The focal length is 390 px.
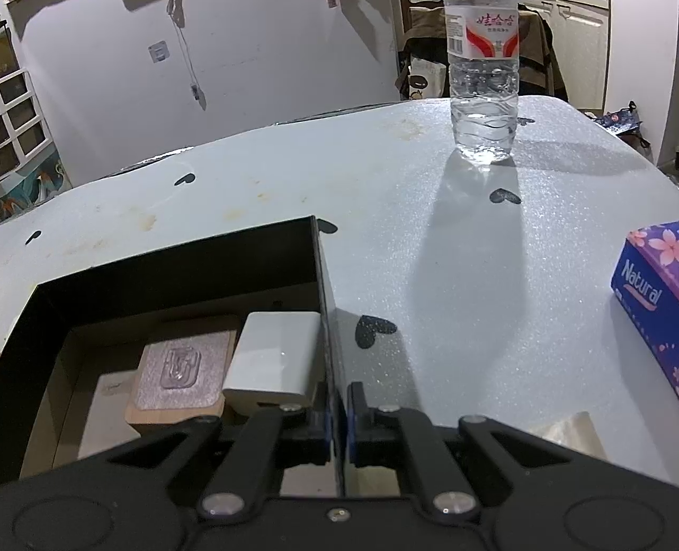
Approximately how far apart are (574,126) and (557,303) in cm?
30.7

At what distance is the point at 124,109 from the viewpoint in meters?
0.987

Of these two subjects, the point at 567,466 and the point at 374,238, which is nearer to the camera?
the point at 567,466

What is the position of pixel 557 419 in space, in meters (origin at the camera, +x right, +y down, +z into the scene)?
(0.106, 0.069, 0.162)

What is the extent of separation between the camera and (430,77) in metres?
0.931

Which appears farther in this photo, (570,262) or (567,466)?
(570,262)

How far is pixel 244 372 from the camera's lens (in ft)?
0.591

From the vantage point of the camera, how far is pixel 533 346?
196 mm

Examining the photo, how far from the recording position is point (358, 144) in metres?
0.415

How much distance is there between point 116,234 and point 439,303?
1.099 ft

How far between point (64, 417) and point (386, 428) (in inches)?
9.04

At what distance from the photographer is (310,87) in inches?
40.32

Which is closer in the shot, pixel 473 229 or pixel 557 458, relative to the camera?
pixel 557 458

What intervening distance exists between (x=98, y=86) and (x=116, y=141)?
194 mm

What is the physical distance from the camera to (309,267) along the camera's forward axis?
0.216 m

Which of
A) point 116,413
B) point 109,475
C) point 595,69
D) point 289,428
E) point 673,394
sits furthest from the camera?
point 595,69

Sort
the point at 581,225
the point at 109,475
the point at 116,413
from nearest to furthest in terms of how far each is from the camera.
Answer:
the point at 109,475, the point at 116,413, the point at 581,225

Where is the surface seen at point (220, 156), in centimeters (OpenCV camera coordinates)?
(-14.7, -14.8, 45.9)

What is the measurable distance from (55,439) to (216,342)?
13.0 cm

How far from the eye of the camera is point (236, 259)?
21.1cm

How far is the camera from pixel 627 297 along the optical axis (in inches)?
7.43

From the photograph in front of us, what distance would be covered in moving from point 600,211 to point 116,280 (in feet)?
1.181

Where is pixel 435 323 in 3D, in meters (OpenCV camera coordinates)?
(0.055, 0.027, 0.221)
